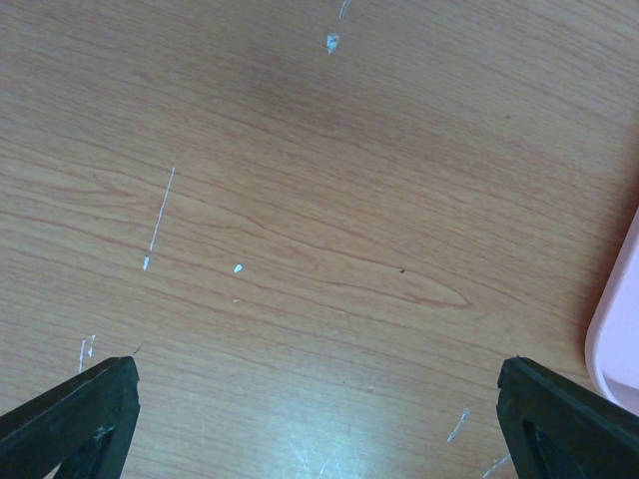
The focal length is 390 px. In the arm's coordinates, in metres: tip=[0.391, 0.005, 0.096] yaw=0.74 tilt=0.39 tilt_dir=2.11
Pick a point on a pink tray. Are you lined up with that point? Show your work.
Pink tray: pixel (613, 331)
Where the gripper would land: (303, 308)
Error right in the image ≈ 0.149 m
Error up in the image ≈ -0.013 m
Image right, in the arm's axes = (cos(yaw), sin(yaw)) = (cos(0.74), sin(0.74)) = (0.738, 0.674)
Image up, in the arm's axes = (-sin(yaw), cos(yaw)) = (-0.674, 0.738)
Move = error right × image right + error up × image up = 0.149 × (0.738, 0.674) + (-0.013) × (-0.674, 0.738) = (0.119, 0.091) m
Goal = tip + move = (0.391, 0.005) + (0.119, 0.091) = (0.510, 0.096) m
Length of the move = √(0.119² + 0.091²) = 0.150 m
Lined up (within 0.02 m)? 0.150 ≥ 0.02, so no
